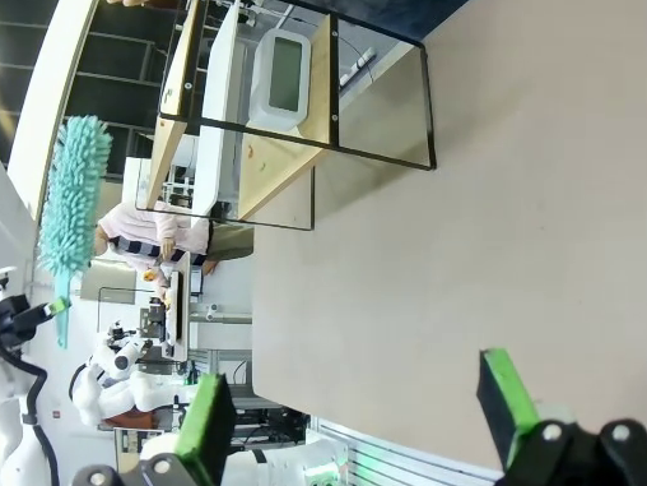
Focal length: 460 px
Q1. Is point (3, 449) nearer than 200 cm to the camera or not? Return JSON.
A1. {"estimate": false}

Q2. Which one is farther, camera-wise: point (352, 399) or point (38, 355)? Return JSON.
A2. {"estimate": "point (38, 355)"}

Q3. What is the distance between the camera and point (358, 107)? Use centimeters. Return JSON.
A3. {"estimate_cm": 81.2}

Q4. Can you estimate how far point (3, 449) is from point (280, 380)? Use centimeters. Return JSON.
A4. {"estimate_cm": 446.6}

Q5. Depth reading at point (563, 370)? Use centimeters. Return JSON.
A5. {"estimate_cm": 38.7}

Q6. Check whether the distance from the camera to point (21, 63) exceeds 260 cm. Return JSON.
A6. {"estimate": true}

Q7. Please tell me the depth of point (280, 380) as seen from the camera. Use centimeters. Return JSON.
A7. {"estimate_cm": 104.7}

